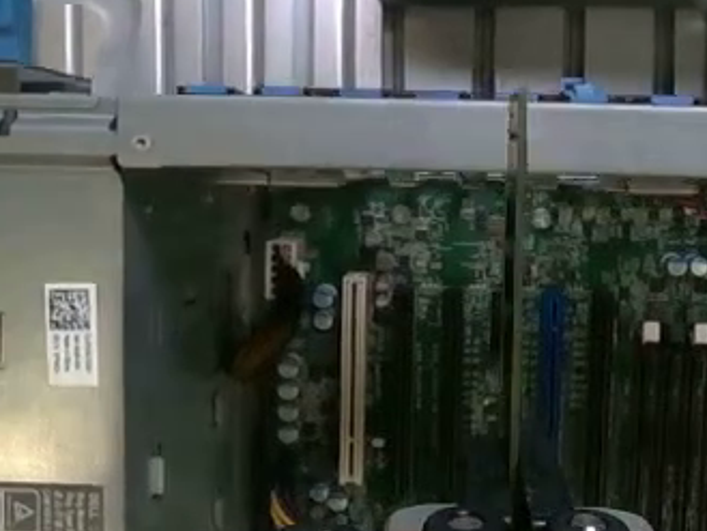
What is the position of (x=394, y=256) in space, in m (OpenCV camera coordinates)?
(0.018, -0.004, 0.355)

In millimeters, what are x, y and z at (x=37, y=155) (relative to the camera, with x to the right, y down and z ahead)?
(-76, -27, 211)

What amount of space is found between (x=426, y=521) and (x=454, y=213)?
9.62 inches

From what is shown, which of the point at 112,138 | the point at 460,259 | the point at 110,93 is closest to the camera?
the point at 112,138

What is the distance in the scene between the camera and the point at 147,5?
0.371 meters

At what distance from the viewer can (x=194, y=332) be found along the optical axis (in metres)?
0.281

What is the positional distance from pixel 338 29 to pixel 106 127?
0.180m

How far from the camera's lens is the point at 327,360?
1.189 feet

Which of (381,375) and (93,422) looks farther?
(381,375)

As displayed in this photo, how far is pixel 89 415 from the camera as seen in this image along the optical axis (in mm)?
220

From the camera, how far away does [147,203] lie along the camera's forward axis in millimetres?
229

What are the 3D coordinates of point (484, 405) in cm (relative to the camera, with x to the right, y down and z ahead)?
(5.6, 5.9, 35.8)

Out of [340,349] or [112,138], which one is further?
[340,349]

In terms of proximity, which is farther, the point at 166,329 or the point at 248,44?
the point at 248,44

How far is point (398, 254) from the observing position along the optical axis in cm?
35.5

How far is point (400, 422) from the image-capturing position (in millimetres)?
359

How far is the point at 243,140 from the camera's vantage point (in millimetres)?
203

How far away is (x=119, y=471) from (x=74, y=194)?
7.0 cm

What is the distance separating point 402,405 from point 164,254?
0.487 feet

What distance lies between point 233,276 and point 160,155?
127 millimetres

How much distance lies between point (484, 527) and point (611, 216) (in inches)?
10.03

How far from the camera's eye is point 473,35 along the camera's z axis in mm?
359

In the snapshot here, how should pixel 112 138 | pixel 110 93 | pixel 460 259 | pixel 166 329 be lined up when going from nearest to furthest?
pixel 112 138 < pixel 110 93 < pixel 166 329 < pixel 460 259
